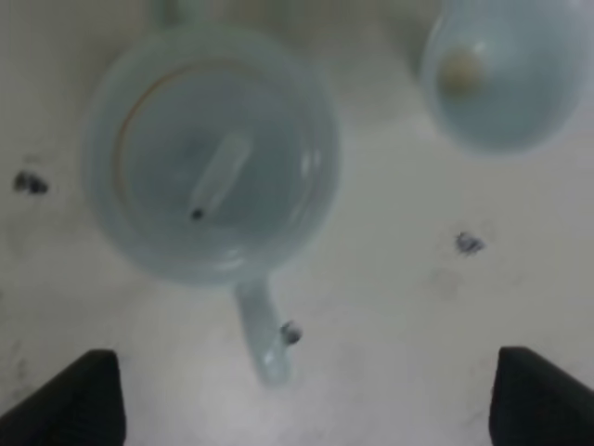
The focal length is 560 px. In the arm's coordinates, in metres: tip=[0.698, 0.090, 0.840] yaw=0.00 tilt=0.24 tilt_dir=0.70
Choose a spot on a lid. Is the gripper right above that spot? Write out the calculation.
Lid: pixel (217, 167)
Where the gripper would land: (263, 243)
Gap right in the picture ≈ -0.019 m
Gap up in the picture ≈ 0.041 m
Picture right, in the arm's axes = (cos(yaw), sin(yaw)) = (cos(0.00), sin(0.00)) = (1.000, 0.000)
Picture up, in the arm's axes = (-sin(yaw), cos(yaw)) = (0.000, 1.000)
Move = gap right × picture right + gap up × picture up = -0.019 × (1.000, 0.000) + 0.041 × (0.000, 1.000) = (-0.019, 0.041) m
Goal = tip + move = (0.698, 0.090) + (-0.019, 0.041) = (0.679, 0.131) m
Length of the move = √((-0.019)² + 0.041²) = 0.045 m
Lined up (within 0.02 m)? 0.045 ≥ 0.02, so no
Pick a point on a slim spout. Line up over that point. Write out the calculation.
Slim spout: pixel (264, 339)
Where the gripper would land: (263, 243)
Gap right in the picture ≈ -0.008 m
Gap up in the picture ≈ -0.009 m
Picture right, in the arm's axes = (cos(yaw), sin(yaw)) = (cos(0.00), sin(0.00)) = (1.000, 0.000)
Picture up, in the arm's axes = (-sin(yaw), cos(yaw)) = (0.000, 1.000)
Move = gap right × picture right + gap up × picture up = -0.008 × (1.000, 0.000) + (-0.009) × (0.000, 1.000) = (-0.008, -0.009) m
Goal = tip + move = (0.698, 0.090) + (-0.008, -0.009) = (0.690, 0.081) m
Length of the move = √((-0.008)² + (-0.009)²) = 0.012 m
Lined up before the move (within 0.02 m)? 0.012 < 0.02, so yes
